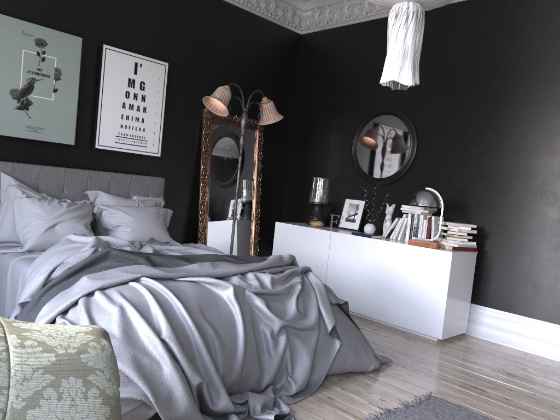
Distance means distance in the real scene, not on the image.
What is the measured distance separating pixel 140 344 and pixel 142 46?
12.5 feet

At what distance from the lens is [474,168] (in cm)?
509

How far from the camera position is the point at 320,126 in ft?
21.7

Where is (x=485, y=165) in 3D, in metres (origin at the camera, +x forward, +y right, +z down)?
(5.00, 2.13, -0.55)

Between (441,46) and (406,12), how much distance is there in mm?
3511

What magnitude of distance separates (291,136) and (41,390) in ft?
20.7

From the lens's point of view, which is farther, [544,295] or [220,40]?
[220,40]

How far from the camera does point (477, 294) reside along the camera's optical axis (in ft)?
16.5

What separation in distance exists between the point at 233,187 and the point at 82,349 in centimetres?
526

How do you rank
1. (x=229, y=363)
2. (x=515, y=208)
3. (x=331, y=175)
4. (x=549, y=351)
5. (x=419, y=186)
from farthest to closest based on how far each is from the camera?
1. (x=331, y=175)
2. (x=419, y=186)
3. (x=515, y=208)
4. (x=549, y=351)
5. (x=229, y=363)

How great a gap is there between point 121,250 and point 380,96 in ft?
13.0

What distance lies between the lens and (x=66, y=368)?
0.97m

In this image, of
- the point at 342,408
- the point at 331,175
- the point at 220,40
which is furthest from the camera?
the point at 331,175

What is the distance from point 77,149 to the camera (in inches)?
193

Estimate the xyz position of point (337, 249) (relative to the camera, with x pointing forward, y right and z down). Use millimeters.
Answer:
(5517, 650, 341)

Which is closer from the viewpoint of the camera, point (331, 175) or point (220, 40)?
point (220, 40)

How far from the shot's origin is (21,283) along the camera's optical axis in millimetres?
3499

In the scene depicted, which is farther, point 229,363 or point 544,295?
point 544,295

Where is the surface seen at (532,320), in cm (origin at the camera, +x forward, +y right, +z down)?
(464, 242, 97)

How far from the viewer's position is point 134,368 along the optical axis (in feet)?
7.76

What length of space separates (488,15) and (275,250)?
355cm

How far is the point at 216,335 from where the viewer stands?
280cm

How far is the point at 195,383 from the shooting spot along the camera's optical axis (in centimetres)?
249
